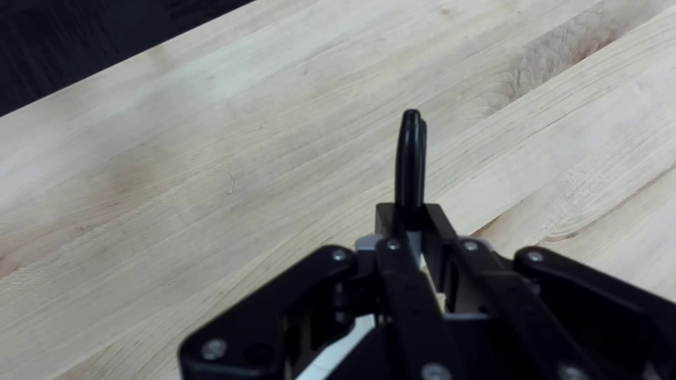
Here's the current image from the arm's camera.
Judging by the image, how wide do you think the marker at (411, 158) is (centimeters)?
The marker at (411, 158) is approximately 1.2 cm in width.
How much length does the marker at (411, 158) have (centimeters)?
The real-world length of the marker at (411, 158) comes to approximately 4.3 cm.
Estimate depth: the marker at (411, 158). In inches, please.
From the viewpoint of this photo, the marker at (411, 158) is 6.3 in away.
